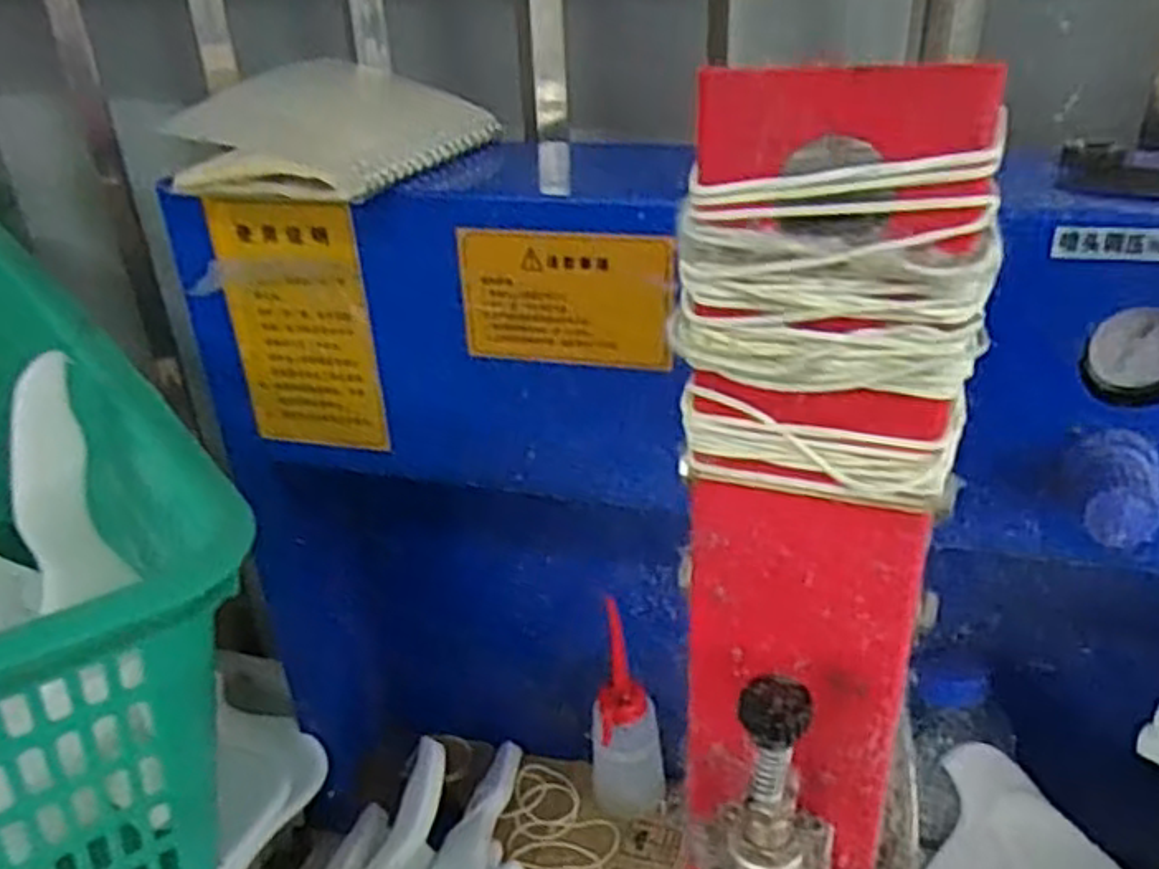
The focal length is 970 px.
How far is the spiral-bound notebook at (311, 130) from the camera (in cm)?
48.6
